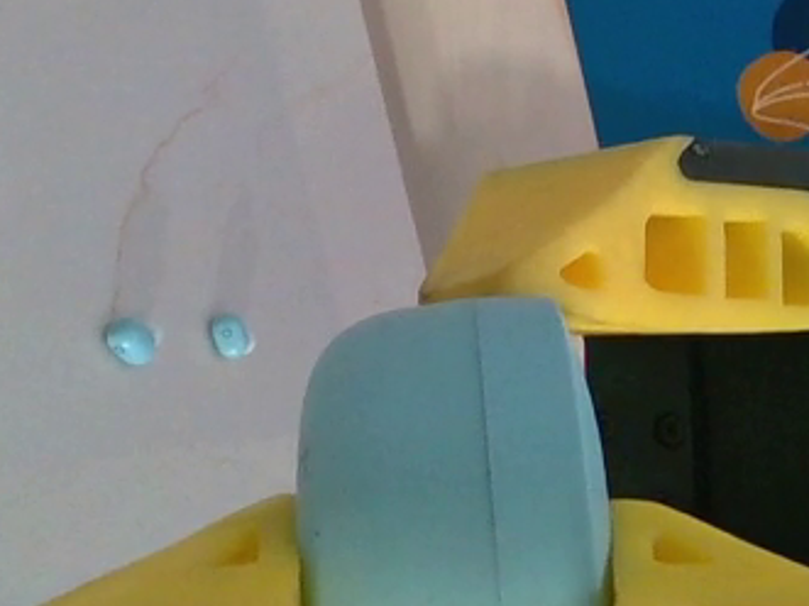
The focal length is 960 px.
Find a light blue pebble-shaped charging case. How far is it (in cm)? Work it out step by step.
Location: (455, 507)
Edge pixels: (298, 527), (606, 515)
Apparent span = √((606 - 298)² + (527 - 515)²) = 308 px
Actual span ≈ 2.6 cm
Depth = focal length × actual span / apparent span = 960 × 2.6 / 308 = 8.1 cm
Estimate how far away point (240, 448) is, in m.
0.454
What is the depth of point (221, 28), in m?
0.512
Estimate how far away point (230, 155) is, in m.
0.495
